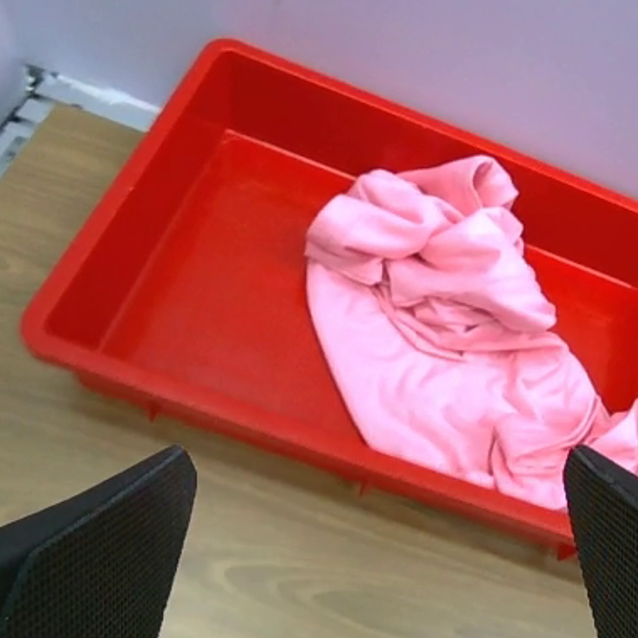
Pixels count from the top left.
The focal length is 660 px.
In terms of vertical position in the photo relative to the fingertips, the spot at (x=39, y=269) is further up.
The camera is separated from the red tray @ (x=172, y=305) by 0.474 m.
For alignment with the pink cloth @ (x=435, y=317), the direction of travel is right.
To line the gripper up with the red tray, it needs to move 0.160 m left.
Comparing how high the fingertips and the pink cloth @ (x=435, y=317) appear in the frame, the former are lower.
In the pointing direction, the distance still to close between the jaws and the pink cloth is 0.265 m.
